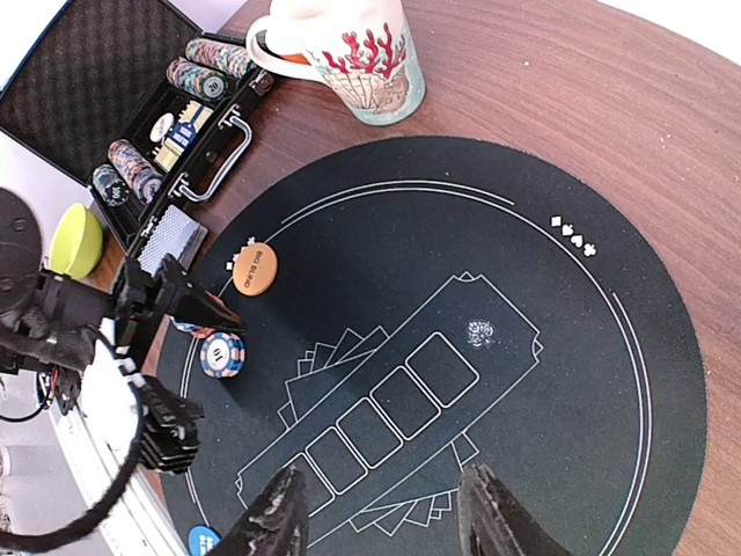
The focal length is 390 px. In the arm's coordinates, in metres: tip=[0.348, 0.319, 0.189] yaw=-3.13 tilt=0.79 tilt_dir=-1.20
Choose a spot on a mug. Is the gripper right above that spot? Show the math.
Mug: at (356, 45)
Spot straight below the gripper: (469, 430)
Offset right in the picture ≈ -0.037 m
Offset up in the picture ≈ 0.251 m
Picture right, in the arm's axes = (cos(yaw), sin(yaw)) = (cos(-3.13), sin(-3.13)) = (-1.000, -0.012)
Picture up, in the arm's axes = (-sin(yaw), cos(yaw)) = (0.012, -1.000)
Move = offset right × picture right + offset up × picture up = -0.037 × (-1.000, -0.012) + 0.251 × (0.012, -1.000) = (0.040, -0.251) m
New position = tip + move = (0.348, 0.319) + (0.040, -0.251) = (0.388, 0.068) m
Distance to move = √(0.040² + (-0.251)²) = 0.254 m
Lined up (within 0.02 m)? 0.254 ≥ 0.02, so no
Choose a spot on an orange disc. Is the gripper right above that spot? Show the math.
Orange disc: at (256, 266)
Spot straight below the gripper: (469, 430)
Offset right in the picture ≈ -0.175 m
Offset up in the picture ≈ 0.139 m
Picture right, in the arm's axes = (cos(yaw), sin(yaw)) = (cos(-3.13), sin(-3.13)) = (-1.000, -0.012)
Picture up, in the arm's axes = (-sin(yaw), cos(yaw)) = (0.012, -1.000)
Move = offset right × picture right + offset up × picture up = -0.175 × (-1.000, -0.012) + 0.139 × (0.012, -1.000) = (0.177, -0.137) m
New position = tip + move = (0.348, 0.319) + (0.177, -0.137) = (0.525, 0.182) m
Distance to move = √(0.177² + (-0.137)²) = 0.224 m
Lined up (within 0.02 m)? 0.224 ≥ 0.02, so no
